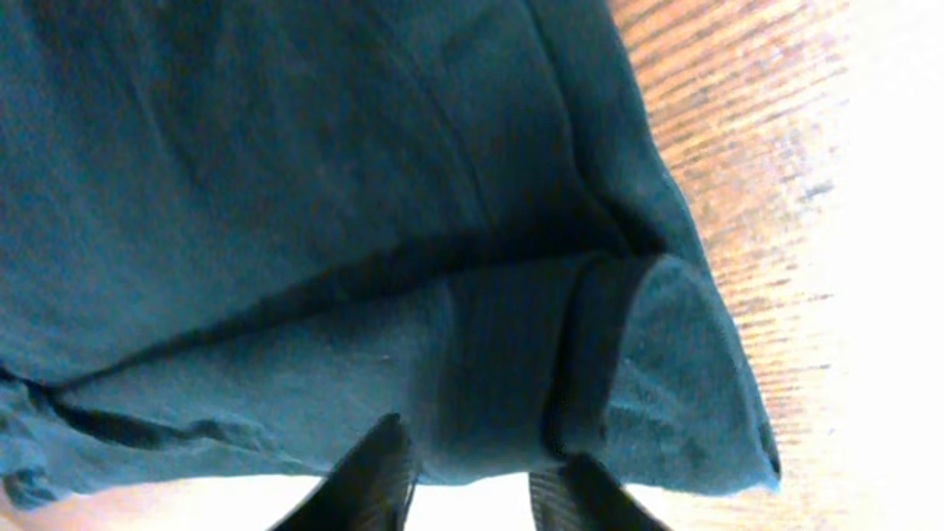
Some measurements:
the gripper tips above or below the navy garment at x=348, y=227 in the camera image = below
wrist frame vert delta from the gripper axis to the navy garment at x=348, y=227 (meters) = 0.033 up
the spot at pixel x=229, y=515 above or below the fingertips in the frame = below
